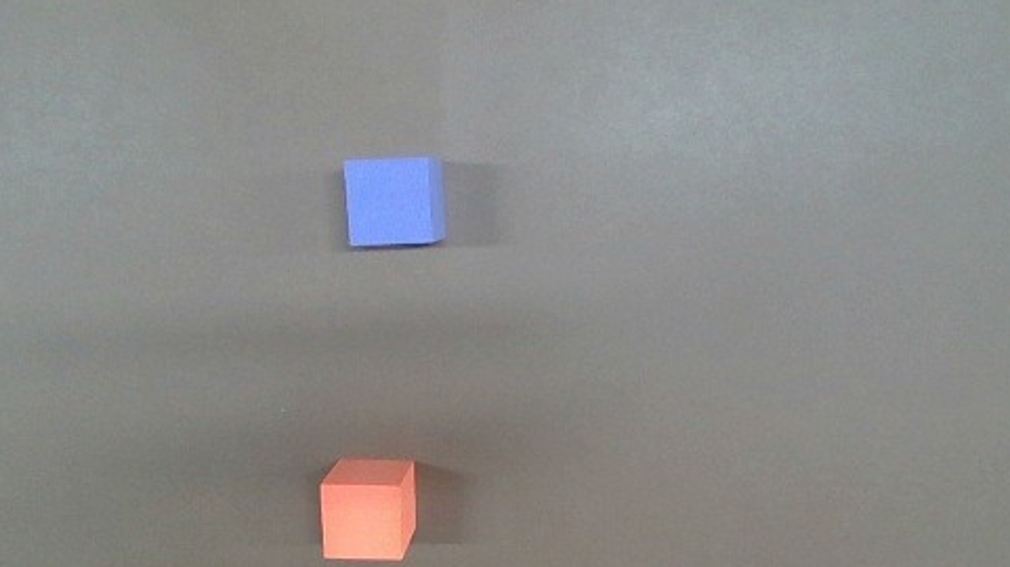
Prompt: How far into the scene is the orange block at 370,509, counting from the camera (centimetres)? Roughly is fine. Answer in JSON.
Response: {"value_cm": 62}

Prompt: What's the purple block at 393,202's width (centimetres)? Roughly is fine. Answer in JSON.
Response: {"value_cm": 7}

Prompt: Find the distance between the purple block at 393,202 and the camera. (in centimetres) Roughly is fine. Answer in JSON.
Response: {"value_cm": 58}

